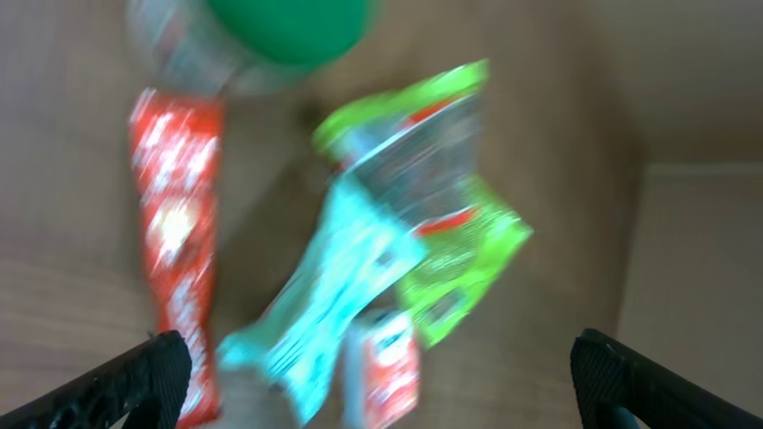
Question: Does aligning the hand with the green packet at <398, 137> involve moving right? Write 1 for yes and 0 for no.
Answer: 1

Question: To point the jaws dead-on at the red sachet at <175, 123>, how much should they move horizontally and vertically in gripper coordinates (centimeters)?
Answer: Shift 9.9 cm to the left and 3.1 cm up.

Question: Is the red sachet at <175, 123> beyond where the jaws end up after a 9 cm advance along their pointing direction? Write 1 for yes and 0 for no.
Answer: 1

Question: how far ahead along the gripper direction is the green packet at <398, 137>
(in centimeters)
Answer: Around 17.8 cm forward.

